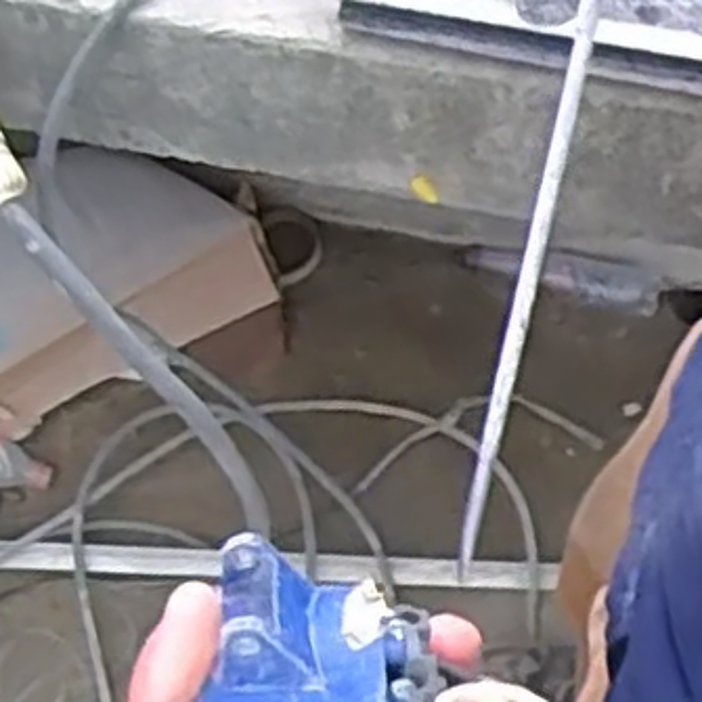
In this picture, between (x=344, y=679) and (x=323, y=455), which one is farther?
(x=323, y=455)

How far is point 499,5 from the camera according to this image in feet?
2.18

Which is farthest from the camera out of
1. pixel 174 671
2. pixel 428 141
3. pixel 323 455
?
pixel 323 455

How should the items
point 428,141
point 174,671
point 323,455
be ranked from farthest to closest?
point 323,455 → point 428,141 → point 174,671

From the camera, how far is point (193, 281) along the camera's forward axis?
4.293 feet

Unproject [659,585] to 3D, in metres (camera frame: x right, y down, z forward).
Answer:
(0.087, 0.066, 0.368)

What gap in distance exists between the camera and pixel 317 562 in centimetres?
126.1

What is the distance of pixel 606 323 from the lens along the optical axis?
1392mm

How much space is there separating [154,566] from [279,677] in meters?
1.02

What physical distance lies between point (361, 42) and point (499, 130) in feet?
0.31

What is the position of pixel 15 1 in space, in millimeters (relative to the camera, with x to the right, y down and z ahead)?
(-192, -200, 718)

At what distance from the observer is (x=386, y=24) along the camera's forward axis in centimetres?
67.6

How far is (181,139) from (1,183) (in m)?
0.14

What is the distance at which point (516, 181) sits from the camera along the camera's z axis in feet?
2.48

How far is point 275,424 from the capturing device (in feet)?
4.42

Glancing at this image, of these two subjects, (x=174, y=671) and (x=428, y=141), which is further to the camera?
(x=428, y=141)

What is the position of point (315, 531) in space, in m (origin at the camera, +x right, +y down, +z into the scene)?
(-0.036, 0.179, 1.299)

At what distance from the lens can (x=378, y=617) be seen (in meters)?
0.29

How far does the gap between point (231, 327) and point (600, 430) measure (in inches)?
15.77

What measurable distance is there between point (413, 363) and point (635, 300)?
249 mm

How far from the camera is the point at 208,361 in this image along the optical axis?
1.35 meters

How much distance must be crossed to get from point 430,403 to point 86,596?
1.329 feet
